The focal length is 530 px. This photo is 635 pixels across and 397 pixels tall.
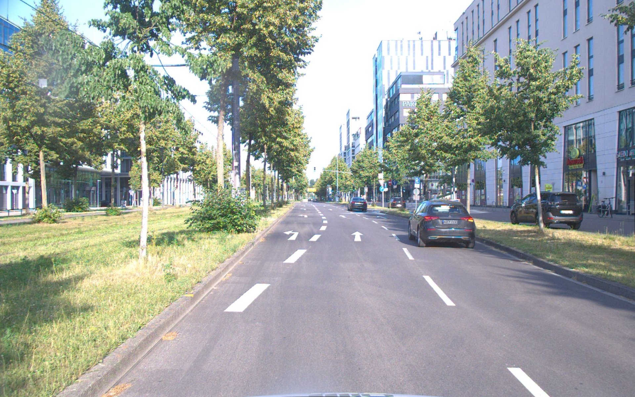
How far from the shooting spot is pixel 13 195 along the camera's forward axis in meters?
69.0

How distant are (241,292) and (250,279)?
1.38 m

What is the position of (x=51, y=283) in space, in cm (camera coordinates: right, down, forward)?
(-433, 135, 854)

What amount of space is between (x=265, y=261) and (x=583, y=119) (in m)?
37.3

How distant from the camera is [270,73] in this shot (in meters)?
20.6

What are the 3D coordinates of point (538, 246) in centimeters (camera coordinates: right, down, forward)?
(617, 141, 1526)

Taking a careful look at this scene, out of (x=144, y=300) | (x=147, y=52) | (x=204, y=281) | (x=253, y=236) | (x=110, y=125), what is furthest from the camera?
(x=110, y=125)

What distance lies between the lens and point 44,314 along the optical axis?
6.10m

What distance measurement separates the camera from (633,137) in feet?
118

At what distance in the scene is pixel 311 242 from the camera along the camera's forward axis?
18163 millimetres

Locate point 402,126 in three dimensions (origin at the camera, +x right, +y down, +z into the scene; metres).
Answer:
(5.71, -4.71, 38.50)

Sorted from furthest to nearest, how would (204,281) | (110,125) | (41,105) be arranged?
(110,125), (41,105), (204,281)

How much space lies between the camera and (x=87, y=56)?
8614mm

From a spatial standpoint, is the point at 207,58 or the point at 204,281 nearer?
the point at 204,281

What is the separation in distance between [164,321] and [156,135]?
146ft

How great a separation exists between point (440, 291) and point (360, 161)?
230 feet

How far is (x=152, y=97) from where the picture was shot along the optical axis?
28.3ft

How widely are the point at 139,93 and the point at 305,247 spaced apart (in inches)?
331

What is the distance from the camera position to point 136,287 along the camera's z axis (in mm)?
7687

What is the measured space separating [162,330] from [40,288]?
3.49 metres

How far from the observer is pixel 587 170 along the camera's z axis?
41.7 metres

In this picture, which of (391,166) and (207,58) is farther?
(391,166)

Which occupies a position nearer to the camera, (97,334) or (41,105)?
(97,334)
